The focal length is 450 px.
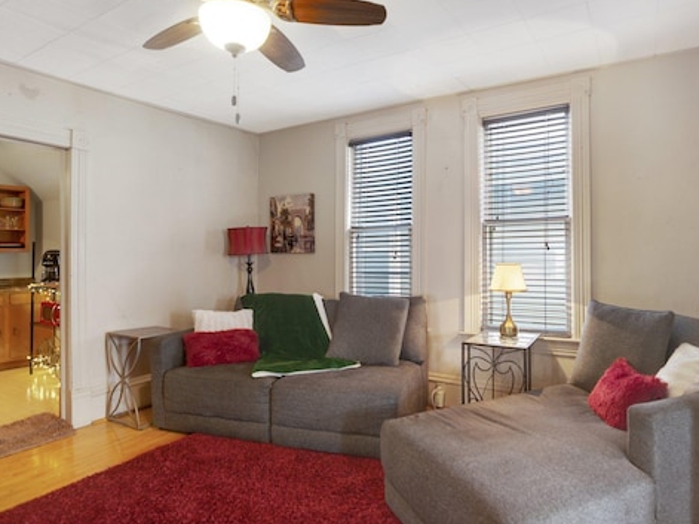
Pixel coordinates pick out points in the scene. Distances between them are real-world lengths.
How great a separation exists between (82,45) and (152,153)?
1.14 m

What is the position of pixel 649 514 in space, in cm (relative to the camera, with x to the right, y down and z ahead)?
(104, 87, 147)

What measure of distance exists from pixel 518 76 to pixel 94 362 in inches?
144

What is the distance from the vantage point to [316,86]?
3.33m

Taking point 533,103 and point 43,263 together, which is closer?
point 533,103

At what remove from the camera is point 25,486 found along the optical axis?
254 cm

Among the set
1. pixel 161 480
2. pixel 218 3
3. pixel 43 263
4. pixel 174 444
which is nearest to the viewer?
pixel 218 3

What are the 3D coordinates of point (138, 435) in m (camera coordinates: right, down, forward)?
(-1.44, 1.20, 3.22)

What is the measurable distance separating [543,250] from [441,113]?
1.31 meters

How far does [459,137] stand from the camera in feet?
11.2

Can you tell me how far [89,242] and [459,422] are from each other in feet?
9.50

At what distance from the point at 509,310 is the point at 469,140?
4.28 ft

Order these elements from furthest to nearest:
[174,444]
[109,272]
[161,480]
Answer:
1. [109,272]
2. [174,444]
3. [161,480]

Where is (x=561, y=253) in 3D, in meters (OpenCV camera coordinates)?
(1.47, -0.06, 3.04)

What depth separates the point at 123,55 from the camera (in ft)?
9.47

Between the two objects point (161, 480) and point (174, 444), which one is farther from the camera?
point (174, 444)

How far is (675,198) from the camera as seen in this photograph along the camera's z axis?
262cm

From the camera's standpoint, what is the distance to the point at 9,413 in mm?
3710

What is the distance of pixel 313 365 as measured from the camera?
3.09m

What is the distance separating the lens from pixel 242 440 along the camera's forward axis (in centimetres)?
298

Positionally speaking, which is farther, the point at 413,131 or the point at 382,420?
the point at 413,131

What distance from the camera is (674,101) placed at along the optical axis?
263cm

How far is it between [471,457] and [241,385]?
1759 millimetres
